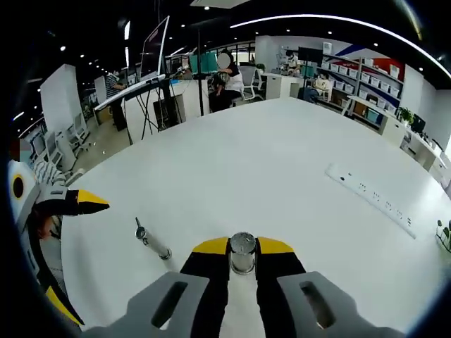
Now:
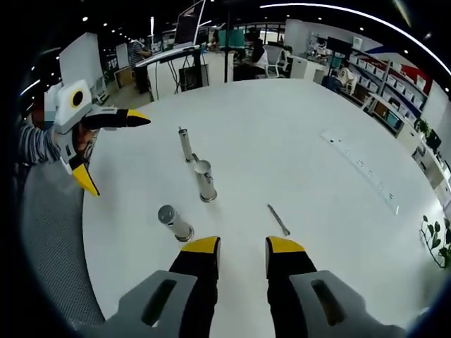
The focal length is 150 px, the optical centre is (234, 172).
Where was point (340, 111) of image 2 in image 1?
[334, 129]
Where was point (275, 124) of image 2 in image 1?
[270, 173]
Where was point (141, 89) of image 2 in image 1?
[119, 126]
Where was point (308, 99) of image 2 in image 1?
[297, 122]
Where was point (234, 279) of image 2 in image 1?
out of view
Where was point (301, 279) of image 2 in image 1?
on the gripper
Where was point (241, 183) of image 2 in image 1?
[239, 287]
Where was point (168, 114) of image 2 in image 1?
[132, 172]
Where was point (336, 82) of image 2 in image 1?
[312, 92]
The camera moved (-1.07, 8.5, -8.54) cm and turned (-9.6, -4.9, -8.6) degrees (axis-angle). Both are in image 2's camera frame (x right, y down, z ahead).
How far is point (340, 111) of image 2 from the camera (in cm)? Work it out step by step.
In image 1: (334, 129)
Lens distortion: too large to triangulate
Depth by eye ≈ 47.2 cm
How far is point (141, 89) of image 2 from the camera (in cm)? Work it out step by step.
In image 1: (119, 126)
Lens distortion: too large to triangulate
Depth by eye ≈ 257.8 cm
